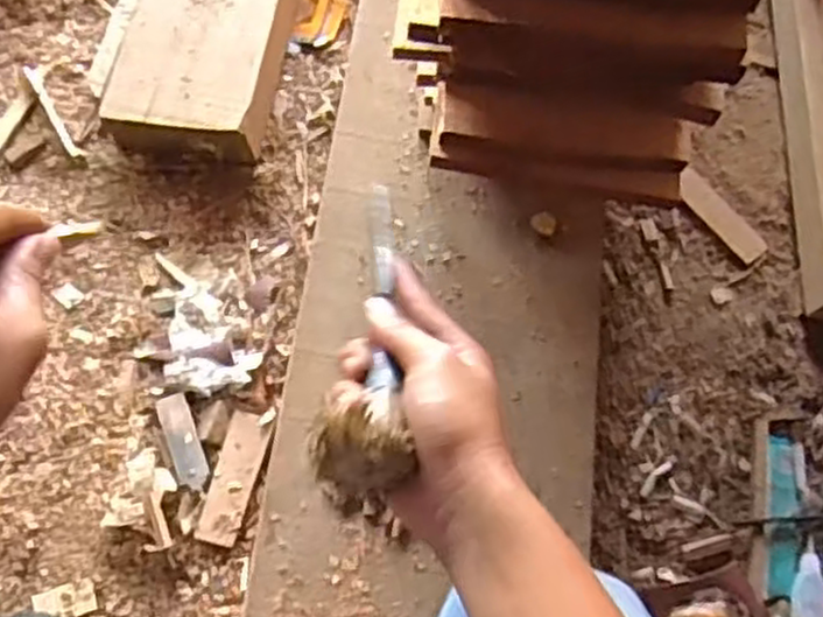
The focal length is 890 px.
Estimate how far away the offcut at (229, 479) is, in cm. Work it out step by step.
Endpoints: (256, 414), (212, 546)
True size ≈ 11.9 cm
Size in pixels = √((256 − 212)² + (546 − 414)²) = 139 px
Distance from the camera = focal length × true size ÷ size in pixels = 890 × 11.9 ÷ 139 = 76.2 cm
